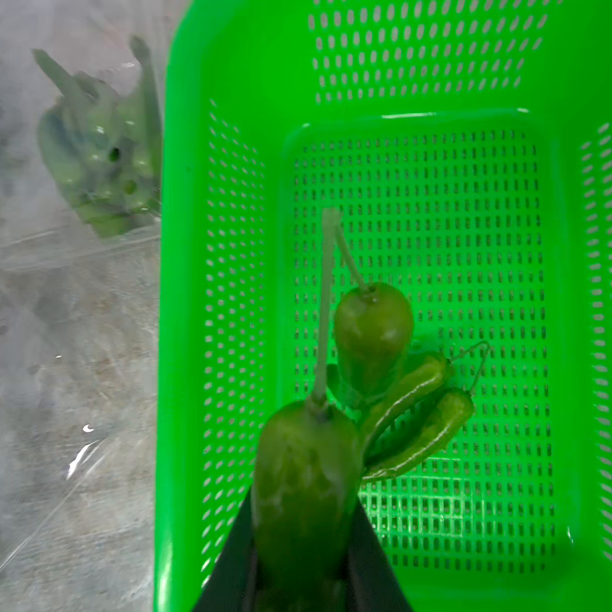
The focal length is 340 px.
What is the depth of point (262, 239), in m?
0.232
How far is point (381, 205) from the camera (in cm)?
24.8
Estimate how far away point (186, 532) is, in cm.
16.1
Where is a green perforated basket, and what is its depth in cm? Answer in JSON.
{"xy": [561, 160], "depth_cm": 23.5}
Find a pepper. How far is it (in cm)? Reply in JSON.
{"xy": [452, 413], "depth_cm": 21.4}
